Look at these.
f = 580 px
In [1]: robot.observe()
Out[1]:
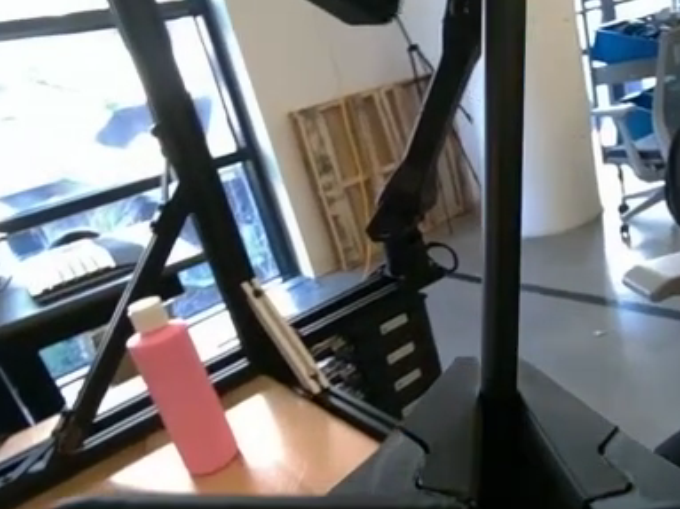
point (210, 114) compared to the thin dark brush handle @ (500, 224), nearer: the thin dark brush handle @ (500, 224)
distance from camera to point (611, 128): 3.351 m
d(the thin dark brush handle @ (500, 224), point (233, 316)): 0.618 m
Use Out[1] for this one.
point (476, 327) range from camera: 2.549 m
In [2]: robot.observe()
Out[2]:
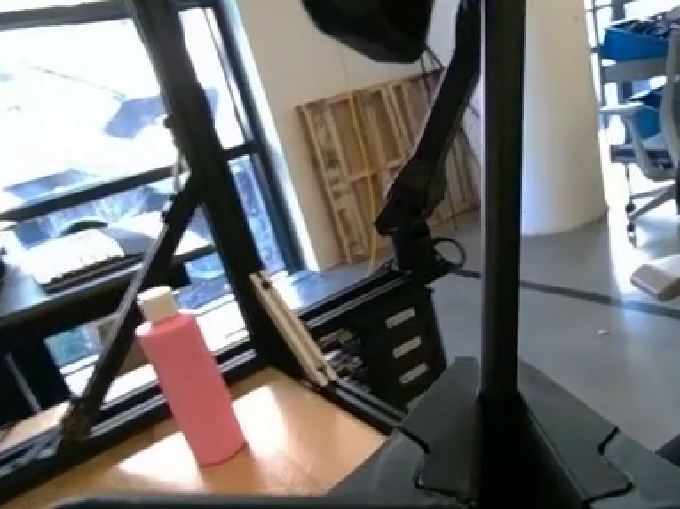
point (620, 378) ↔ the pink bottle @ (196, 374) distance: 1.721 m
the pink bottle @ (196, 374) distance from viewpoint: 0.515 m
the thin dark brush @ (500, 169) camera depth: 0.080 m
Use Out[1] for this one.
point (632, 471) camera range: 0.058 m
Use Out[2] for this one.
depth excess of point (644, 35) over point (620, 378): 1.363 m
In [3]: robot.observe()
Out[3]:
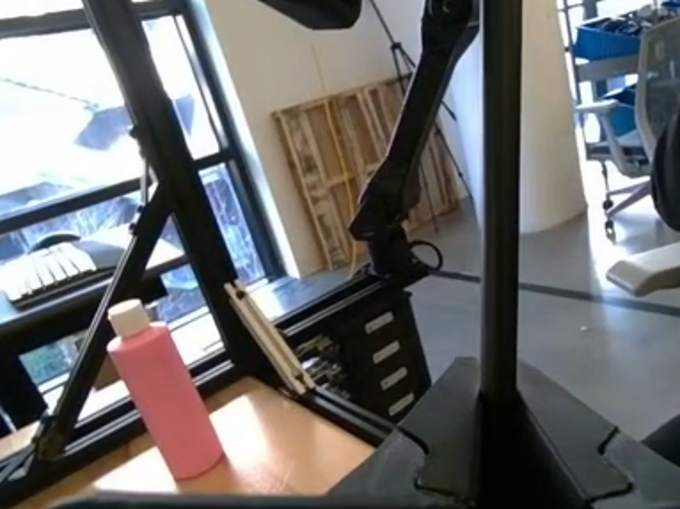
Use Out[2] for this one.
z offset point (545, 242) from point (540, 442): 3.220 m
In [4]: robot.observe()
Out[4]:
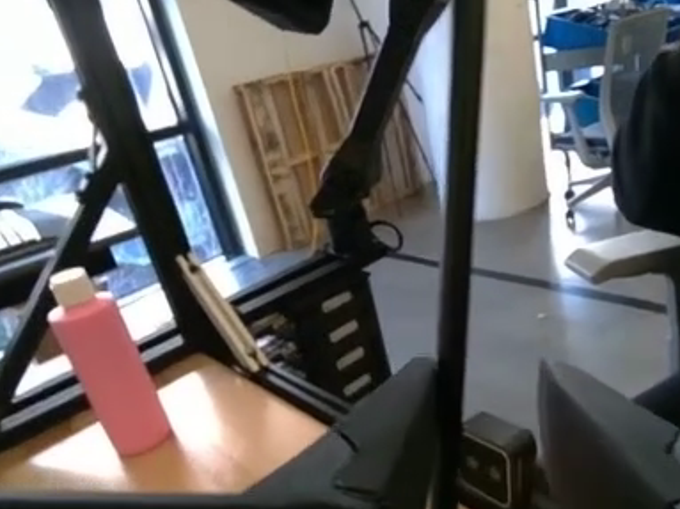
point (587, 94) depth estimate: 3.135 m
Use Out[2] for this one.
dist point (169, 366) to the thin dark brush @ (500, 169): 0.470 m
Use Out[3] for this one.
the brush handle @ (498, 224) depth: 0.078 m
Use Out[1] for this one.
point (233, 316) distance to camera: 0.678 m
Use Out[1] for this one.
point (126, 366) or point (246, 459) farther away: point (126, 366)
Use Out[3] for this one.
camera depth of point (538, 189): 3.346 m
